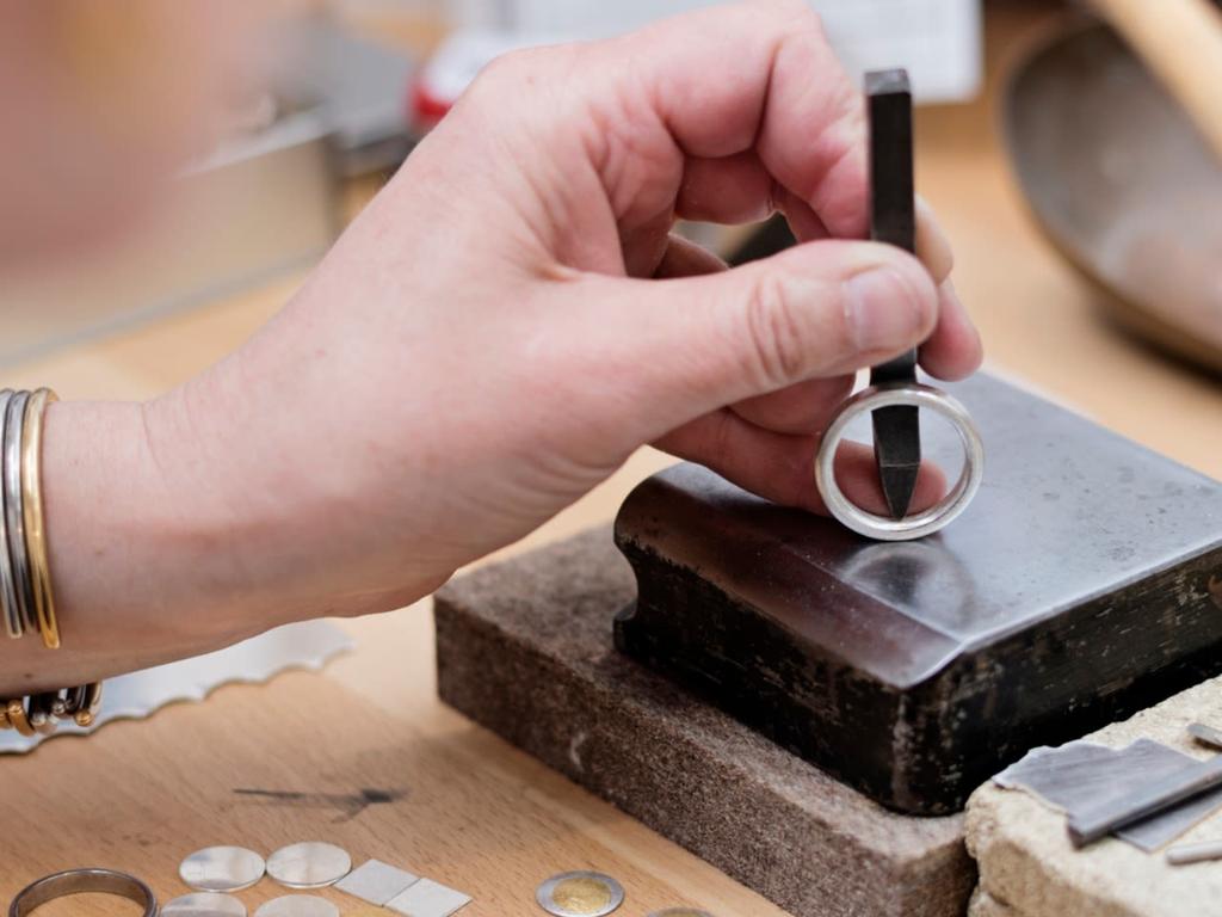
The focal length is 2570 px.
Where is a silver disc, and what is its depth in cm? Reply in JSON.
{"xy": [221, 868], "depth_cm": 40.5}
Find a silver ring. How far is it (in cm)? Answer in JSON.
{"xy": [918, 518], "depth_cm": 40.4}
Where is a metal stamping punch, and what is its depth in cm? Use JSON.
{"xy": [900, 370], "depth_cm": 39.9}
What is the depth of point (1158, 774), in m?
0.378
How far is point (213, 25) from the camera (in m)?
0.293
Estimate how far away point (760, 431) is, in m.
0.420
